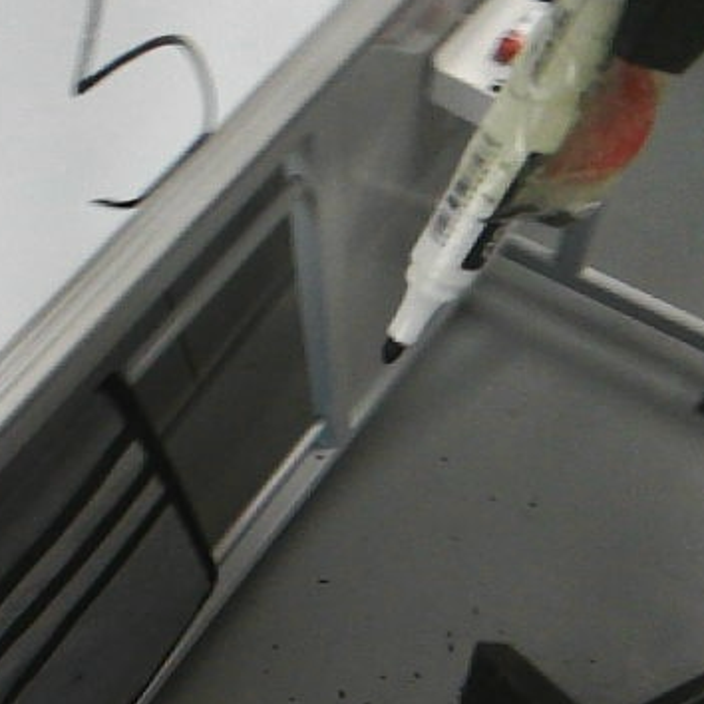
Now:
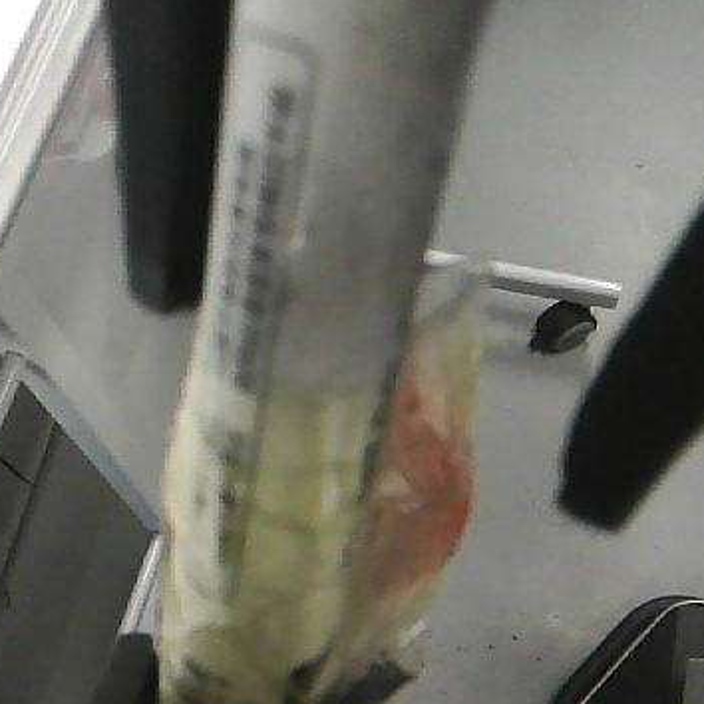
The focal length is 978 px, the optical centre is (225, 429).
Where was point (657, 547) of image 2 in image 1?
out of view
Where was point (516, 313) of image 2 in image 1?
[693, 374]
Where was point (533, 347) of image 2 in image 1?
[701, 409]
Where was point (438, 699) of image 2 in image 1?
hidden
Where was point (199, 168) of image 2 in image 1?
moved
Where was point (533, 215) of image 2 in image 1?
out of view
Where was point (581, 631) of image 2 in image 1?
[656, 676]
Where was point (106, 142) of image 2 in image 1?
[424, 34]
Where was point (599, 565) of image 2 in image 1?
[695, 624]
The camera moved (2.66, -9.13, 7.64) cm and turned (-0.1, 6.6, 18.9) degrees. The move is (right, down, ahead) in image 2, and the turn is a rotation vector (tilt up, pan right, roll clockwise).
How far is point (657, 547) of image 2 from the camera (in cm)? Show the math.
Match in image 1: out of view, so can't triangulate
Estimated depth ≈ 103.6 cm
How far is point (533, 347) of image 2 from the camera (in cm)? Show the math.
Match in image 1: (701, 409)
Lens distortion: small
With the camera's turn undone = (701, 409) rotated by (0.1, -6.6, -18.9) degrees = (540, 280)
Disparity in y = 280 - 347 = -67 px
Pixels from centre = 280 - 429 = -149 px
Depth = (focal length · move down - pixels from centre · move ahead) / disparity = (978 · (-9.13) - (-149) · 7.64) / (-67) = (-8929.14 - (-1138.36)) / (-67) = -7790.78 / (-67) = 116.3 cm
